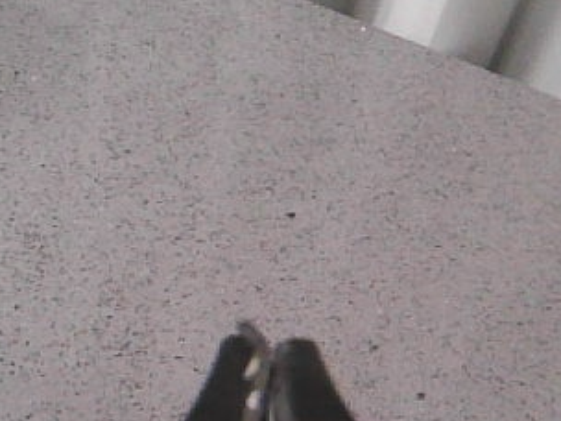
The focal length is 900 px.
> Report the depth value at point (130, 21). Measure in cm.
59.6 cm from the camera.
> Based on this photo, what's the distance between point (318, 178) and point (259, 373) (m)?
I'd say 0.429 m.
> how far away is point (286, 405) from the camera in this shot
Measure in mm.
About 94 mm from the camera.
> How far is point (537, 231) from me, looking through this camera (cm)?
I'd estimate 53.5 cm.
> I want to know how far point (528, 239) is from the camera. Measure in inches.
About 20.8 in from the camera.
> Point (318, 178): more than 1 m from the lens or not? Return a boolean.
False
